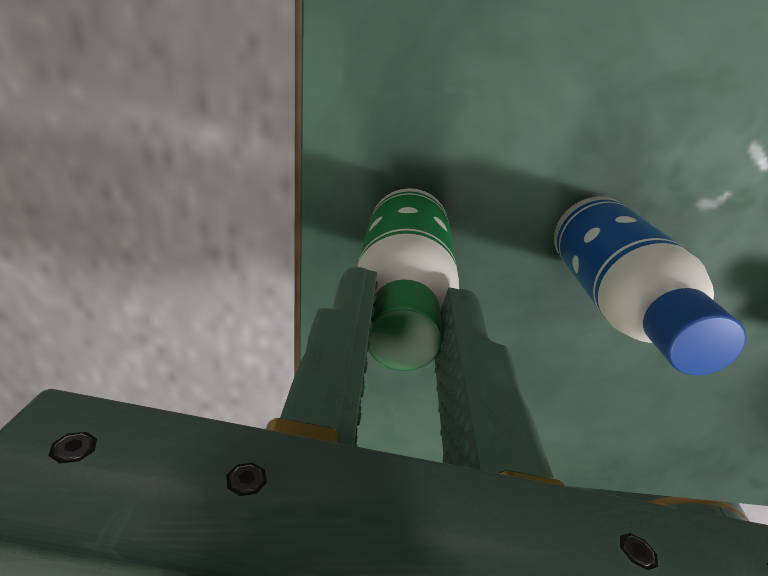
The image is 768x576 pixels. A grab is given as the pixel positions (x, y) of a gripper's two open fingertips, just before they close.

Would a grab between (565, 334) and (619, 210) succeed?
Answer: No

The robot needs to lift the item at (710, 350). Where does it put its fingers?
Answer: [[601, 368], [732, 216]]

